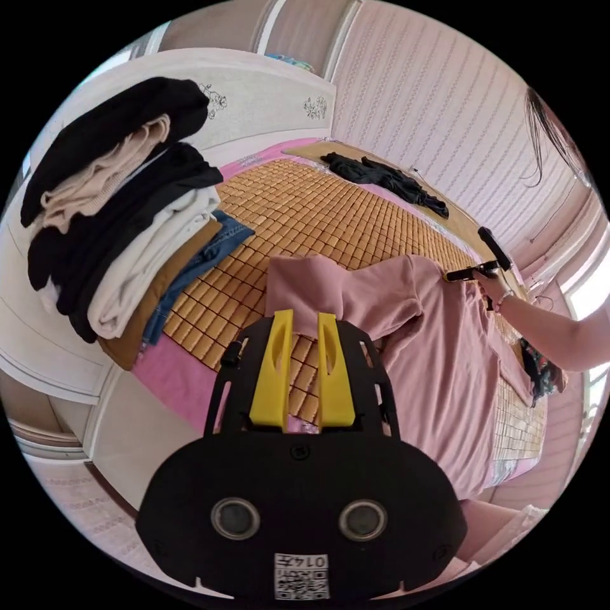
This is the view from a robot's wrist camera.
Question: Pixel <260, 212> is how far from the camera?
Answer: 43.2 cm

Question: How far from the camera would you say pixel <244, 294> is?
Answer: 31.7 cm

Question: Which lies at the greater depth: pixel <262, 204> or pixel <305, 165>?
Answer: pixel <305, 165>

Question: From this vantage point, how far off is pixel <349, 168>?
Answer: 65.8 cm

